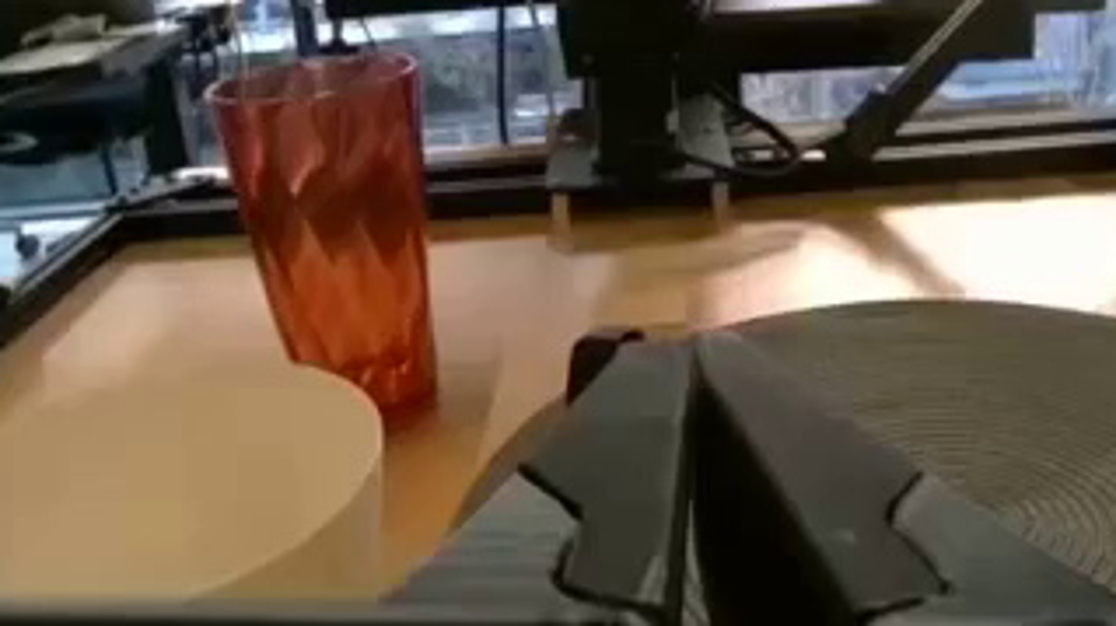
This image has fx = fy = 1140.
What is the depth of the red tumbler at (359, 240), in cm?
48.4
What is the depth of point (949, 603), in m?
0.057
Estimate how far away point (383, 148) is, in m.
0.472
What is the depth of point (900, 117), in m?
0.745
